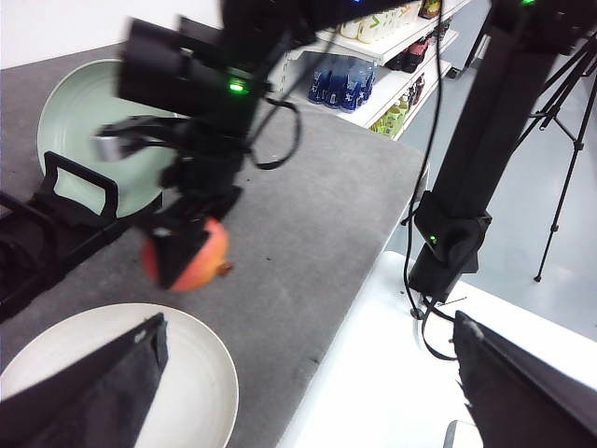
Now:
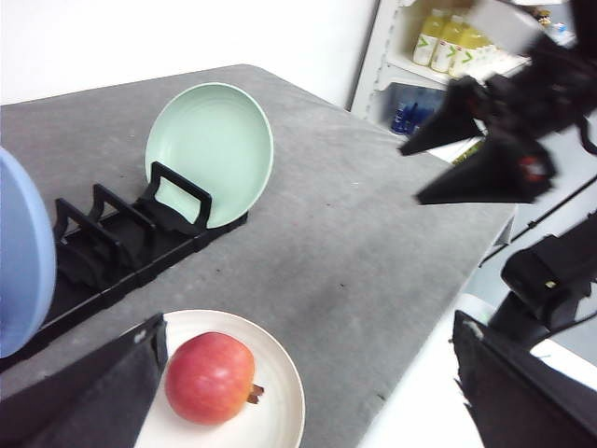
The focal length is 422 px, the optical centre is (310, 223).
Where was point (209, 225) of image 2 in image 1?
[119, 214]
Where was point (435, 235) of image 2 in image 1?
[355, 199]
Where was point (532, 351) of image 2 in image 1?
[449, 297]
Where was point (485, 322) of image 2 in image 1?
[407, 276]
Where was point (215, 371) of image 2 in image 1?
hidden
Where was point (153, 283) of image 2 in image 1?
[62, 283]
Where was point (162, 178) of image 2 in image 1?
[59, 169]
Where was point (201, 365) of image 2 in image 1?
hidden
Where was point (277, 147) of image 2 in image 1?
hidden
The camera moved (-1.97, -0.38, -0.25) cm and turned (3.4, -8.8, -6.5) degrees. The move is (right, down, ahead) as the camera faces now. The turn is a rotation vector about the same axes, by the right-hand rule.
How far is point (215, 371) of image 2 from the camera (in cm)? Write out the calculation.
Match in image 1: hidden, so can't triangulate
Depth ≈ 35.0 cm
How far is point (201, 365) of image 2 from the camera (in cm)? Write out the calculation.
Match in image 1: hidden, so can't triangulate
Depth ≈ 35.0 cm
